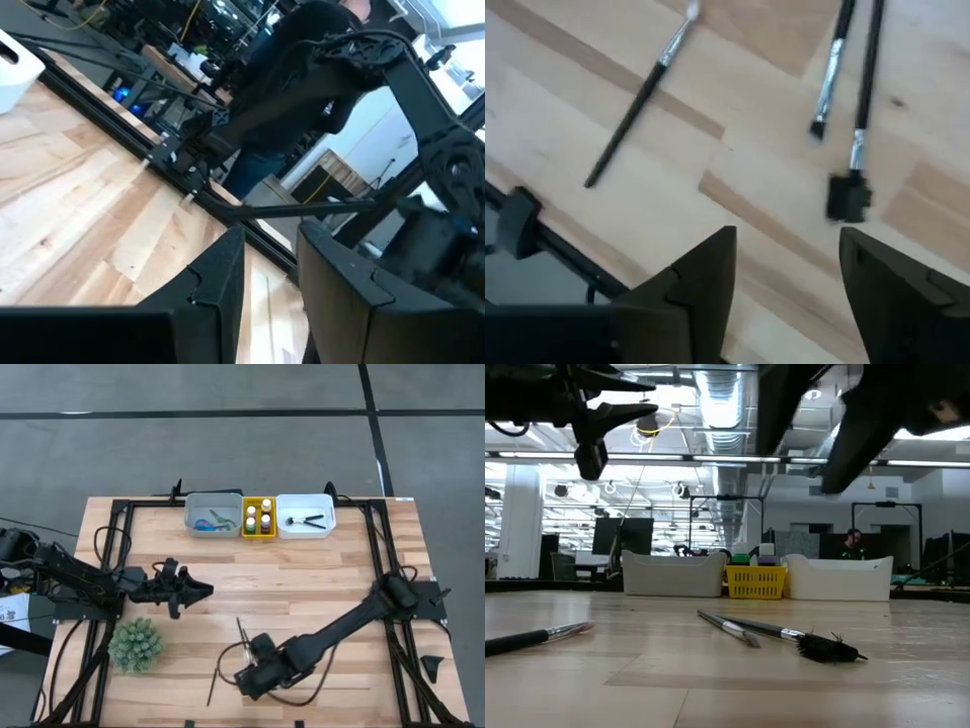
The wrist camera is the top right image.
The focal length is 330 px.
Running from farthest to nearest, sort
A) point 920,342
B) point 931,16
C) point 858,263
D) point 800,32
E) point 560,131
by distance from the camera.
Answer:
point 560,131 > point 800,32 > point 931,16 > point 858,263 > point 920,342

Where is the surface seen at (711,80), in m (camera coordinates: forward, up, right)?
(0.193, 0.059, -0.009)

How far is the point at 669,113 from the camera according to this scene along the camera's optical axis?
0.685 ft

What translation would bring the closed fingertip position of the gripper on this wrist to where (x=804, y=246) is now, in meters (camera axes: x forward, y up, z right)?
(0.081, -0.019, 0.025)

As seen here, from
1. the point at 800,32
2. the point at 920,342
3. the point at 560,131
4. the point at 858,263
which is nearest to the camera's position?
the point at 920,342

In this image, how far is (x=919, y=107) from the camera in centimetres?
15.1

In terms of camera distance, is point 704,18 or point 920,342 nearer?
point 920,342

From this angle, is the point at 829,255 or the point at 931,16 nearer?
the point at 931,16

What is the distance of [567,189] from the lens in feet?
0.844

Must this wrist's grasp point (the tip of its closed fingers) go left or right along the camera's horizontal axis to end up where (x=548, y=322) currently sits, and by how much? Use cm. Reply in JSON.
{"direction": "left", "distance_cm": 4.0}

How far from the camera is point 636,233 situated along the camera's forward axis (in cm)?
23.8

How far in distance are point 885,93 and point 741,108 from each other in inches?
3.06

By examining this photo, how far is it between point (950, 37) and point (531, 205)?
0.294 metres

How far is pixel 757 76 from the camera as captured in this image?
181 millimetres

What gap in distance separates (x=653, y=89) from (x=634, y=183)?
0.065 meters

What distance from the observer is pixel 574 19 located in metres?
0.224

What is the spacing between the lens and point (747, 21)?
0.178 meters

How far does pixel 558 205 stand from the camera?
0.265 meters

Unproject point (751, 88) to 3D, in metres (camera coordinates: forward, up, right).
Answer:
(0.184, 0.052, 0.014)

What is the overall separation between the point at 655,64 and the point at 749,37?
0.201ft

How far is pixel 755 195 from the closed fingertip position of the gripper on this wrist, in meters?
0.089

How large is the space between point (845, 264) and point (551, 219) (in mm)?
246

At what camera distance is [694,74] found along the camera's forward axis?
19.7 centimetres

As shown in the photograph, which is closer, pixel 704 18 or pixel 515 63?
pixel 704 18

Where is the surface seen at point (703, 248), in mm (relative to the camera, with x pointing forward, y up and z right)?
(87, -17, -6)

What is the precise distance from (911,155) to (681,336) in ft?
0.485

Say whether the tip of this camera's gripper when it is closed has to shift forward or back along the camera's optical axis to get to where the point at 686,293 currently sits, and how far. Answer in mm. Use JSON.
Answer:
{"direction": "back", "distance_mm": 44}
